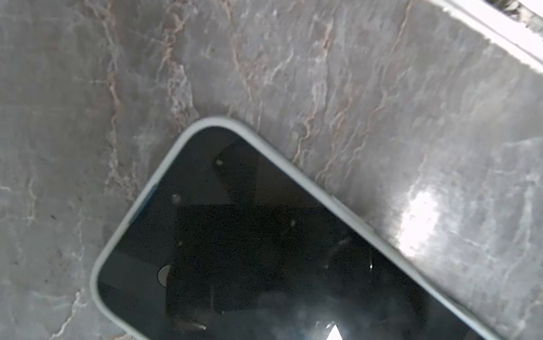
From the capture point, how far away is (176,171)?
4.33 inches

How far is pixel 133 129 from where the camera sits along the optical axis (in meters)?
0.120

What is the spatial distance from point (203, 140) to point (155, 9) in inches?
1.69

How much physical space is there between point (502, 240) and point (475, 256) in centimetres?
1.1

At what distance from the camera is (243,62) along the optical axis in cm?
11.4

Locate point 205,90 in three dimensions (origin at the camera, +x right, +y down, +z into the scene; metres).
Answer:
(-0.021, -0.024, 0.116)

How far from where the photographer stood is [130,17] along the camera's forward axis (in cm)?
11.5

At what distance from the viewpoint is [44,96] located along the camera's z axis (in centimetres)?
12.0

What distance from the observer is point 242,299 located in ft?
0.384

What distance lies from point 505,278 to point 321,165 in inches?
3.06

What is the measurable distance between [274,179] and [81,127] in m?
0.067

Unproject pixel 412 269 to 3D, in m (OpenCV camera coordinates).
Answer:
(0.047, 0.031, 0.111)

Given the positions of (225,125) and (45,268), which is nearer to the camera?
(225,125)

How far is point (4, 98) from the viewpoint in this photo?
0.121 metres

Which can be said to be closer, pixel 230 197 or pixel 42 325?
pixel 230 197

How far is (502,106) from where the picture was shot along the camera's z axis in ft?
0.361

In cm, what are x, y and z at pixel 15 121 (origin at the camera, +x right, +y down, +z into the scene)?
(-8.4, -1.5, 12.2)

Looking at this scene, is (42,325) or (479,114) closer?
(479,114)

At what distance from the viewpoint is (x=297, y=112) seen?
115 millimetres

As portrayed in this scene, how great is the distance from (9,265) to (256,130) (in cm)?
9.8

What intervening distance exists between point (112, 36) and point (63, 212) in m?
0.058
